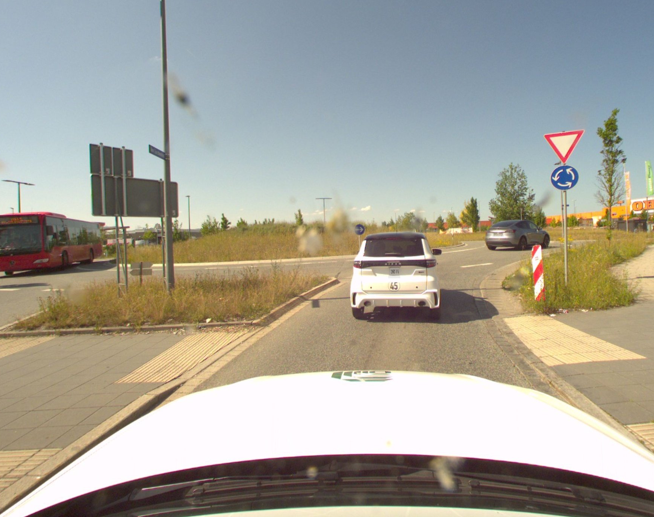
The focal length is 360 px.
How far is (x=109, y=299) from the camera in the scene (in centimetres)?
808

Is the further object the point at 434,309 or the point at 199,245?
the point at 199,245

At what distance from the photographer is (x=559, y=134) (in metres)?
7.96

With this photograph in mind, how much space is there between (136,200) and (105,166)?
0.95 m

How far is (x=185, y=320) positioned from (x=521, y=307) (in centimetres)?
586

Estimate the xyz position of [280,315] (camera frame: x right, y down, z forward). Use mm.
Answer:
(-812, 1006, 6806)

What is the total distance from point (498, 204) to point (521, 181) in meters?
4.86

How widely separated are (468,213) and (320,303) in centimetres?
6716

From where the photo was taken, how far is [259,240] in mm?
23893

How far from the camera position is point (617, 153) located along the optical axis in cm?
1538

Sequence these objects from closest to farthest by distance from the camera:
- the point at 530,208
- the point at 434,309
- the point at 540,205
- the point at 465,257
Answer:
1. the point at 434,309
2. the point at 465,257
3. the point at 530,208
4. the point at 540,205

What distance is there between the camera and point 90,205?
822 cm

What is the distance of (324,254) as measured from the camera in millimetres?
18572

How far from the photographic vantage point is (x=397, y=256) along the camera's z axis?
5951 millimetres

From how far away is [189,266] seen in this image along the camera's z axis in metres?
18.2

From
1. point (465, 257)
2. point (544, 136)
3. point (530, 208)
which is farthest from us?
point (530, 208)

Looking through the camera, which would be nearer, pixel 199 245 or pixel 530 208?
pixel 199 245

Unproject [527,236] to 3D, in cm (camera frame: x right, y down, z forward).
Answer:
(1064, -115, 1835)

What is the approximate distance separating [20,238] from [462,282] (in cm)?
2238

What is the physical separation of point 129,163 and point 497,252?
52.0 ft

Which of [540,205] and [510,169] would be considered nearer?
[510,169]

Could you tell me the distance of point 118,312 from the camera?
665cm

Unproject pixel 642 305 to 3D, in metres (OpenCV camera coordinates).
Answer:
(5.36, 0.80, 5.83)
